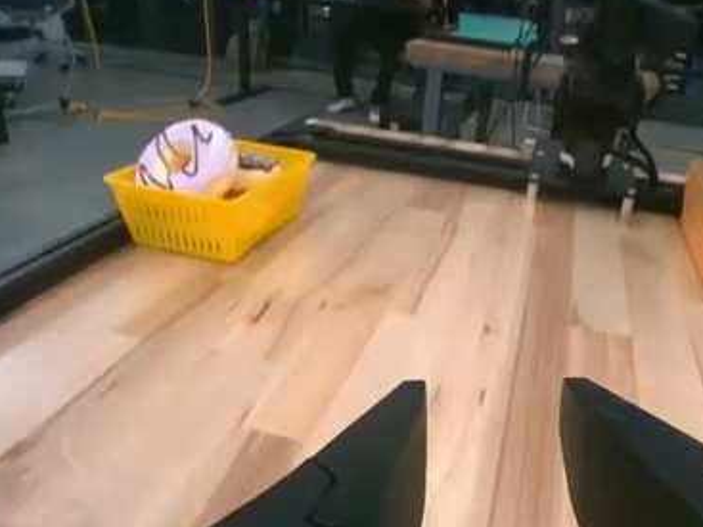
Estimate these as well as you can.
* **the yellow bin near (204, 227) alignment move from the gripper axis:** left by 19.7 cm, then down by 5.7 cm
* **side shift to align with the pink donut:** left by 21.3 cm
